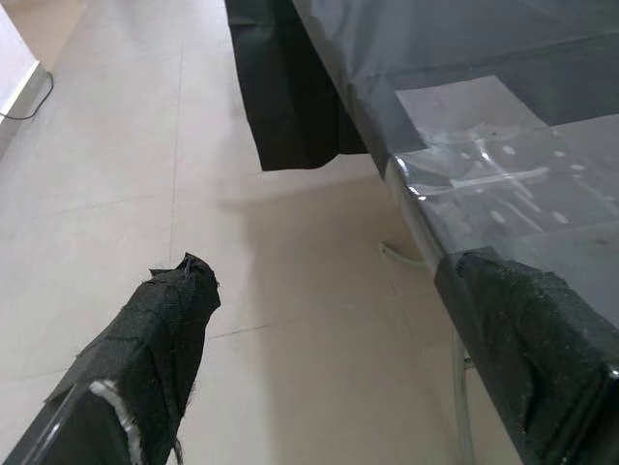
How far does the surface at <170, 374> sit from the surface at <547, 294> (meters)? Answer: 0.071
Along the viewing direction, how far away is the surface at <176, 356> (meters)? Answer: 0.076
From the camera, how far is the surface at <547, 294> (meters)? Answer: 0.071
The surface at <557, 148> vs the surface at <155, 387>, which is nearer the lens? Answer: surface at <155, 387>
am i right that the surface at <170, 374> is further from camera than the surface at <340, 346>
Answer yes or no. Answer: No.
Tell me the distance from the viewpoint to the surface at <485, 181>. I need it in meters. Answer: 0.189
The surface at <155, 387> from the surface at <176, 356>, distance (meters)? Answer: 0.008
